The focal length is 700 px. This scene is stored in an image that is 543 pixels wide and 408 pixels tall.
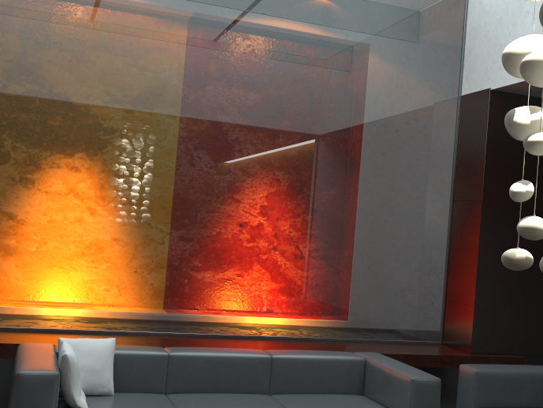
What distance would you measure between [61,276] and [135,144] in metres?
1.24

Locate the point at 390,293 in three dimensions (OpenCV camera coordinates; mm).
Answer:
(1118, 837, 6580)

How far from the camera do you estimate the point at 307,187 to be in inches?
249

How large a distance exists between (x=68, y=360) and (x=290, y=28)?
3.59 meters

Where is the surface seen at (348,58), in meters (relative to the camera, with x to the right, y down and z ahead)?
(0.71, -1.34, 6.46)

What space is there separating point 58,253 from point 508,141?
410 centimetres

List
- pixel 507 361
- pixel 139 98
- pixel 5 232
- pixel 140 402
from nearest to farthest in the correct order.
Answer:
pixel 140 402, pixel 5 232, pixel 139 98, pixel 507 361

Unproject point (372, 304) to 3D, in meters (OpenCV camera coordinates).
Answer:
(0.94, 0.93, 6.52)

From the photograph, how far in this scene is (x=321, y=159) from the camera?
6.37m

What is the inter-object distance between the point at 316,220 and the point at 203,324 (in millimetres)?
1373

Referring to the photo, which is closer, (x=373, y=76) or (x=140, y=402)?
(x=140, y=402)

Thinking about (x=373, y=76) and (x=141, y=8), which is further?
(x=373, y=76)

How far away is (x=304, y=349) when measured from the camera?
19.0 ft

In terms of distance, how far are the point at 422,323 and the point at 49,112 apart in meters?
3.90

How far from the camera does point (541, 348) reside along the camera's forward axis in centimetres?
655

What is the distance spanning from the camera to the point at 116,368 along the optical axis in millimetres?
4666

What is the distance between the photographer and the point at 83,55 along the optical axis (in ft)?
18.6

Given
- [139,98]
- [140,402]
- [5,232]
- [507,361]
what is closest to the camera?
[140,402]

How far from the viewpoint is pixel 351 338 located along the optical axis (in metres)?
6.45

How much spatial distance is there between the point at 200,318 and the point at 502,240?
283 cm

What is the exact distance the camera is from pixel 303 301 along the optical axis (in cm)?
629

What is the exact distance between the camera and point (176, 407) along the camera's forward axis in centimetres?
446

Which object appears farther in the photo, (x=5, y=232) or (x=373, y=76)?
(x=373, y=76)
